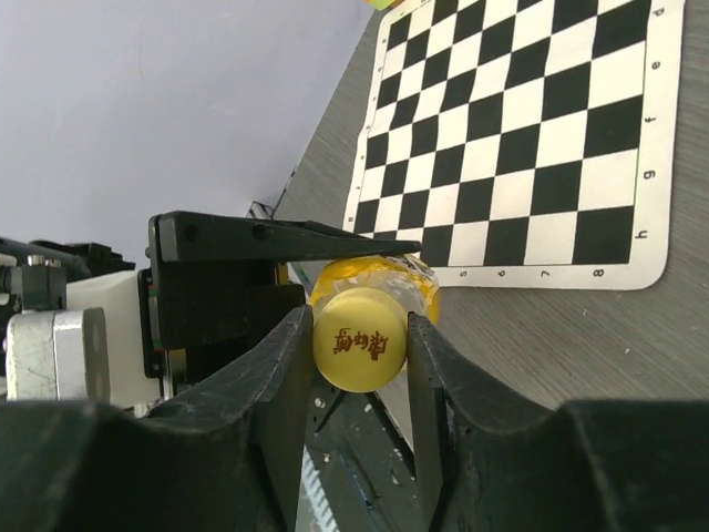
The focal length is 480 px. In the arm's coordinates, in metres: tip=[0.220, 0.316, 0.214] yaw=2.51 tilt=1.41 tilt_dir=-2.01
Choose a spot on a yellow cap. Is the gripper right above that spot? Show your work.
Yellow cap: pixel (361, 321)
Where the gripper would land: (359, 321)
Gap right in the image ≈ 0.005 m
Gap up in the image ≈ -0.002 m
Image right, in the arm's axes = (cos(yaw), sin(yaw)) = (cos(2.51), sin(2.51)) = (-0.807, 0.590)
Image up, in the arm's axes = (-sin(yaw), cos(yaw)) = (-0.590, -0.807)
Move = gap right × image right + gap up × image up = 0.005 × (-0.807, 0.590) + (-0.002) × (-0.590, -0.807) = (-0.003, 0.005) m
Goal = tip + move = (0.220, 0.316) + (-0.003, 0.005) = (0.217, 0.321) m
Length of the move = √((-0.003)² + 0.005²) = 0.006 m
Lined up (within 0.02 m)? 0.006 < 0.02, so yes
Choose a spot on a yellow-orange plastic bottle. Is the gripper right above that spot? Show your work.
Yellow-orange plastic bottle: pixel (368, 276)
Where the gripper would land: (359, 321)
Gap right in the image ≈ -0.037 m
Gap up in the image ≈ 0.037 m
Image right, in the arm's axes = (cos(yaw), sin(yaw)) = (cos(2.51), sin(2.51)) = (-0.807, 0.590)
Image up, in the arm's axes = (-sin(yaw), cos(yaw)) = (-0.590, -0.807)
Move = gap right × image right + gap up × image up = -0.037 × (-0.807, 0.590) + 0.037 × (-0.590, -0.807) = (0.008, -0.052) m
Goal = tip + move = (0.220, 0.316) + (0.008, -0.052) = (0.228, 0.264) m
Length of the move = √(0.008² + (-0.052)²) = 0.053 m
Lined up (within 0.02 m)? 0.053 ≥ 0.02, so no
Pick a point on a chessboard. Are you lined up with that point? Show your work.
Chessboard: pixel (514, 161)
Where the gripper would land: (359, 321)
Gap right in the image ≈ -0.052 m (as if seen from straight overhead; perspective puts the point's pixel right of the landing spot)
Gap up in the image ≈ 0.184 m
Image right, in the arm's axes = (cos(yaw), sin(yaw)) = (cos(2.51), sin(2.51)) = (-0.807, 0.590)
Image up, in the arm's axes = (-sin(yaw), cos(yaw)) = (-0.590, -0.807)
Move = gap right × image right + gap up × image up = -0.052 × (-0.807, 0.590) + 0.184 × (-0.590, -0.807) = (-0.067, -0.179) m
Goal = tip + move = (0.220, 0.316) + (-0.067, -0.179) = (0.153, 0.137) m
Length of the move = √((-0.067)² + (-0.179)²) = 0.191 m
Lined up (within 0.02 m)? 0.191 ≥ 0.02, so no
